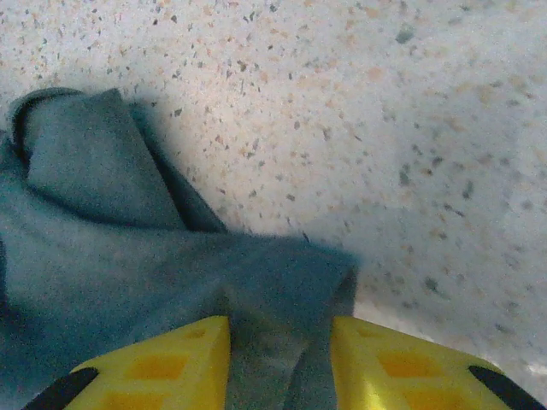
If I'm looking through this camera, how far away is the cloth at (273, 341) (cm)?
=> Approximately 9.2 centimeters.
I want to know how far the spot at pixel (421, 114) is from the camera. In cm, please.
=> Approximately 8.7 centimeters.
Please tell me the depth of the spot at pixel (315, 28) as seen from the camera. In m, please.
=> Approximately 0.095 meters.
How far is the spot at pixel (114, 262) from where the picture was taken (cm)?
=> Approximately 10.4 centimeters.
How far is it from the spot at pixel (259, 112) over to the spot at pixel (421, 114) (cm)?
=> Approximately 4.8 centimeters.
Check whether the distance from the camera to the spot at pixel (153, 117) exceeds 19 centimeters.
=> Nope.
